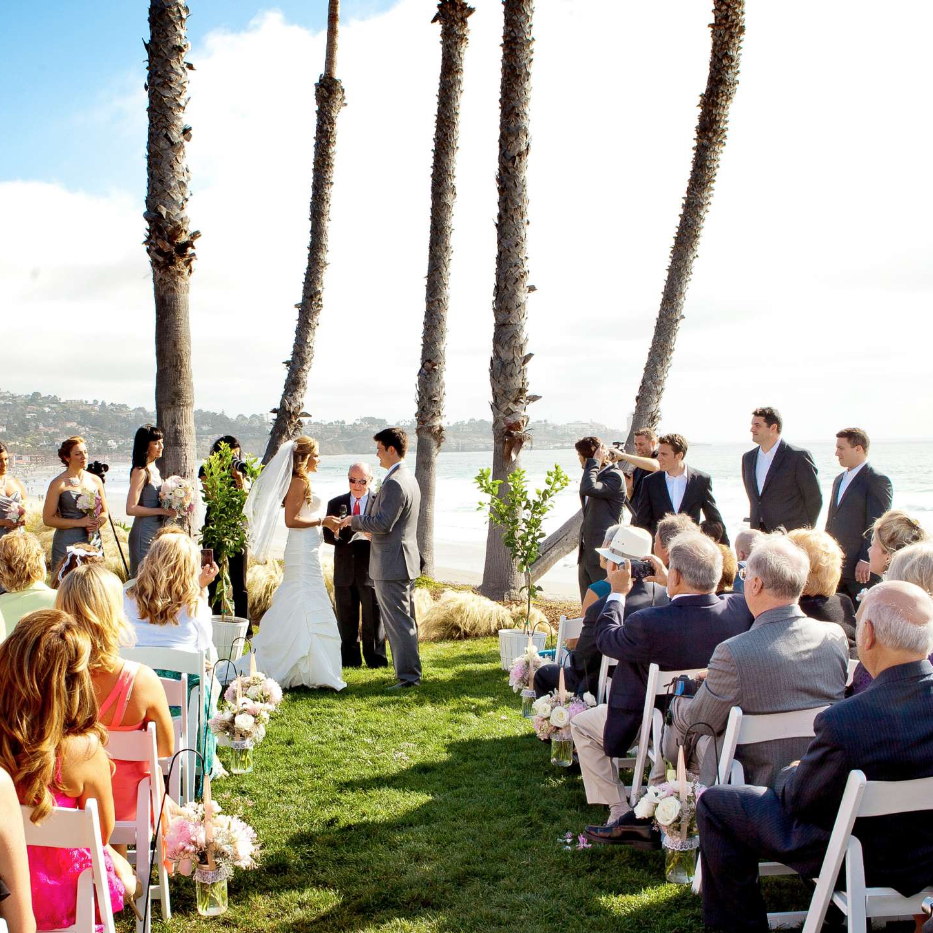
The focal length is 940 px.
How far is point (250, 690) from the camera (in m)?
6.05
